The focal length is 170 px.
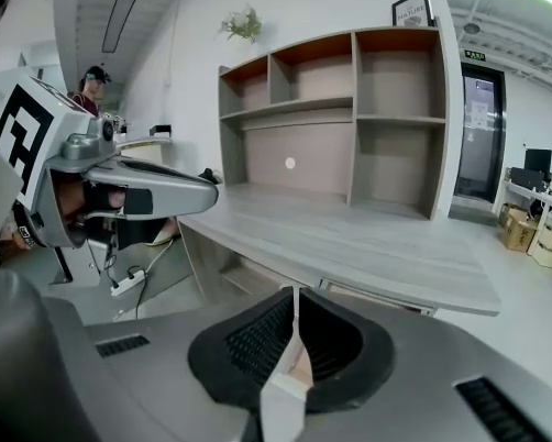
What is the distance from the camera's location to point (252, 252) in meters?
0.40

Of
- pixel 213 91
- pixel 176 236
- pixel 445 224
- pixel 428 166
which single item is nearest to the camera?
pixel 445 224

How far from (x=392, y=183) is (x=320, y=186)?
28.8 cm

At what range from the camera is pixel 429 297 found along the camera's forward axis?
0.525 feet

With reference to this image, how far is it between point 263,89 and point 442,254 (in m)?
0.91

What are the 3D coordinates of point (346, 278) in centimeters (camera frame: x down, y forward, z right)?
(8.6, 22.3, 10.1)

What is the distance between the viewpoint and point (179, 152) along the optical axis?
4.324ft

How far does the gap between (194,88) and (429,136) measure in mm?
1435

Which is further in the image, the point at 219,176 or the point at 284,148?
the point at 219,176

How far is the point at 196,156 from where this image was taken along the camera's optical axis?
1167 mm

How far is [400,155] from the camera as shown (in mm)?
443

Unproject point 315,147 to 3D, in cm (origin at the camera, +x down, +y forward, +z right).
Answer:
(-30.1, 62.7, 15.7)

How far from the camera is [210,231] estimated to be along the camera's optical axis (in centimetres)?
41.3

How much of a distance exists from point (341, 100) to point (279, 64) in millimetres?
325

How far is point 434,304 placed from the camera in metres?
0.15

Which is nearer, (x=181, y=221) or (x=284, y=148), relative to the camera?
(x=181, y=221)

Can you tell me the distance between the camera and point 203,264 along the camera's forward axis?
80.9 centimetres

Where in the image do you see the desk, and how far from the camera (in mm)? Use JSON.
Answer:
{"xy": [381, 242], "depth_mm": 298}
